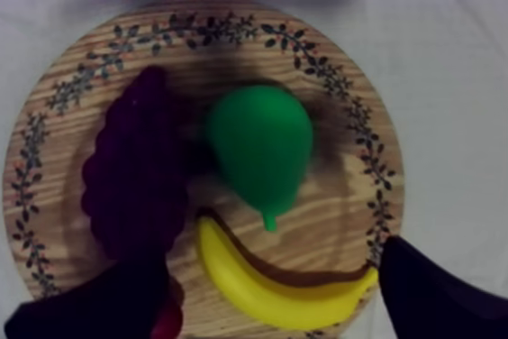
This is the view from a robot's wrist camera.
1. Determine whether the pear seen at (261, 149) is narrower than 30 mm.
Nope.
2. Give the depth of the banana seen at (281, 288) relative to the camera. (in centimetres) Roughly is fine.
24 cm.
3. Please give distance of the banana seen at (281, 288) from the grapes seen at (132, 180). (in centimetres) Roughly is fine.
13 cm.
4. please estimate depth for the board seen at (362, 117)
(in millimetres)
247 mm.
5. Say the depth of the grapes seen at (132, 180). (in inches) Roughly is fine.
7 in.
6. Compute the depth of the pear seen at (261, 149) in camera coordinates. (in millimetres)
193 mm.
